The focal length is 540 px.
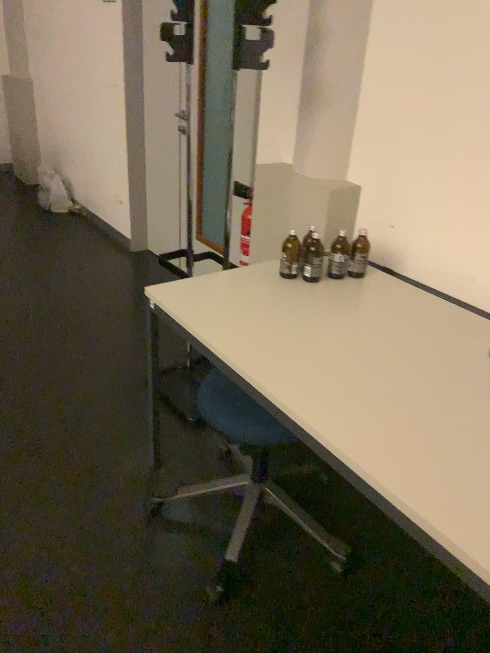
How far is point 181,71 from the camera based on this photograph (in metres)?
3.07

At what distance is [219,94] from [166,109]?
1.88ft

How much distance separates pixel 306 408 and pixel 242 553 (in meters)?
0.76

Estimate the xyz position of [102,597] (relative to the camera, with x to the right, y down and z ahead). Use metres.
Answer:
(-0.40, 0.78, 1.53)

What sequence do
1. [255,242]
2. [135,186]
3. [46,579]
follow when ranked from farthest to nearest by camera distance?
[135,186] > [255,242] > [46,579]

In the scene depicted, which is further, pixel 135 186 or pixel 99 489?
pixel 135 186

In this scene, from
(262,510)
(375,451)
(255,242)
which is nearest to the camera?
(375,451)

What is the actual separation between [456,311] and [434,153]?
52cm

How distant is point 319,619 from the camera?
4.99 feet

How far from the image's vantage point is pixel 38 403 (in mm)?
2299

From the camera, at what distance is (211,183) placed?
3133mm

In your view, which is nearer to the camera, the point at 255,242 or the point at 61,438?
the point at 61,438

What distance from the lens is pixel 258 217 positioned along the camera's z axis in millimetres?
2375

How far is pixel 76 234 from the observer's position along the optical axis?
4227 mm

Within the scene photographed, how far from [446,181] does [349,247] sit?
37cm

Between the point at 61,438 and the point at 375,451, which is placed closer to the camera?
the point at 375,451

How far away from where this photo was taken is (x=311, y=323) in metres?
1.53

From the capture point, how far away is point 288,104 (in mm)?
2254

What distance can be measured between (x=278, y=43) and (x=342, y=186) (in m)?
0.68

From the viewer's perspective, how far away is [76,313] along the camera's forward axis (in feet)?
10.00

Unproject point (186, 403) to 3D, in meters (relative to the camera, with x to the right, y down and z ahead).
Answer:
(-0.25, 0.36, 2.33)

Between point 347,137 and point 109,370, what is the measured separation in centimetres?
147

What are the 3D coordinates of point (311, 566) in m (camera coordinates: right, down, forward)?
(0.21, 0.76, 1.67)
